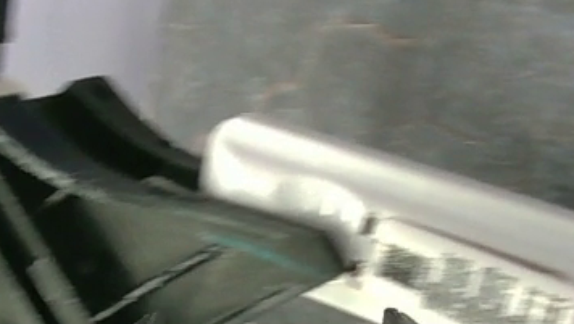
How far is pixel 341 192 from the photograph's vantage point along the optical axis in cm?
19.9

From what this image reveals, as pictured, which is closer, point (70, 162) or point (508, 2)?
point (70, 162)

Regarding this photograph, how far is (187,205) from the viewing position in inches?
8.16

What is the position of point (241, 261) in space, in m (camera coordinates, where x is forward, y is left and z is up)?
(0.206, 0.014, -0.030)

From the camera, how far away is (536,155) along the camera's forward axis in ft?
0.750

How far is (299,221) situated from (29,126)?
0.090m

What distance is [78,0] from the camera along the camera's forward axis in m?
0.625

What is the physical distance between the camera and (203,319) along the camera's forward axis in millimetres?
213

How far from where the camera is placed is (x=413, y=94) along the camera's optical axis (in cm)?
28.9

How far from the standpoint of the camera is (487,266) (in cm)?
18.4

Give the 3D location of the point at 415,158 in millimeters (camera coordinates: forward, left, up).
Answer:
(286, -52, 1)

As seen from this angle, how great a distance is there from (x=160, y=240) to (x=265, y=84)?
21.4 centimetres

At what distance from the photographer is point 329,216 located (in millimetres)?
200

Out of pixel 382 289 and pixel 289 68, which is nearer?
pixel 382 289

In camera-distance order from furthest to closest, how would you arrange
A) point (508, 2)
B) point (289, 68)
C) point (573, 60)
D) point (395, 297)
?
1. point (289, 68)
2. point (508, 2)
3. point (573, 60)
4. point (395, 297)

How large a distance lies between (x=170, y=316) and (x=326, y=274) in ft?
0.182

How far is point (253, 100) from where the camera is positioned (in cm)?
42.9

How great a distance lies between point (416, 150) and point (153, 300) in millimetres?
125

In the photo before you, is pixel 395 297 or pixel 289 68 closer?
pixel 395 297

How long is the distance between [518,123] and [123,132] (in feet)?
0.447

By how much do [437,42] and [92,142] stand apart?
13.7 cm

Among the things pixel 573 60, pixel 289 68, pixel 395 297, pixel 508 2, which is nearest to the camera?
pixel 395 297

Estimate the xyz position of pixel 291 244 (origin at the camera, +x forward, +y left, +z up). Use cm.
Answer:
(19.8, -0.1, -2.4)
